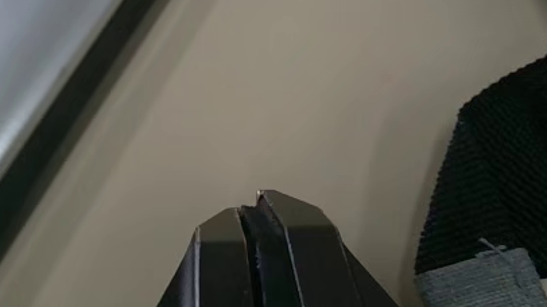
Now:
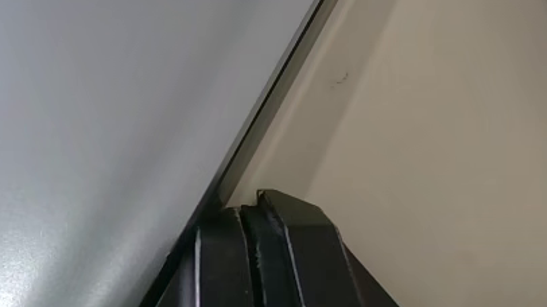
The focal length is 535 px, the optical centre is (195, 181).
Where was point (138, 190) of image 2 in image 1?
[67, 54]
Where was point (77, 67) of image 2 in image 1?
out of view
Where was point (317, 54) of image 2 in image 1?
out of view
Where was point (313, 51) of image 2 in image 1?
out of view
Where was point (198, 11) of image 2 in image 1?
out of view
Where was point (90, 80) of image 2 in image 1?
out of view
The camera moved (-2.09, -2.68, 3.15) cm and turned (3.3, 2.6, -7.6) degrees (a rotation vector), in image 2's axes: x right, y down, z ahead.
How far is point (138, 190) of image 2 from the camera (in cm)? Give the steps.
Match in image 1: (67, 54)
Lens distortion: small
Corrected for the turn = (67, 54) rotated by (-3.3, -2.6, 7.6) degrees = (59, 68)
Disparity in y = 68 - 190 = -122 px
Pixels from centre = 68 - 181 = -113 px
Depth = (focal length * move down - pixels from centre * move ahead) / disparity = (535 * (-2.68) - (-113) * 3.15) / (-122) = (-1433.8 - (-355.95)) / (-122) = -1077.85 / (-122) = 8.8 cm
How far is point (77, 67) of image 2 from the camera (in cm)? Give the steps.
Match in image 1: out of view, so can't triangulate
Estimated depth: about 9.9 cm
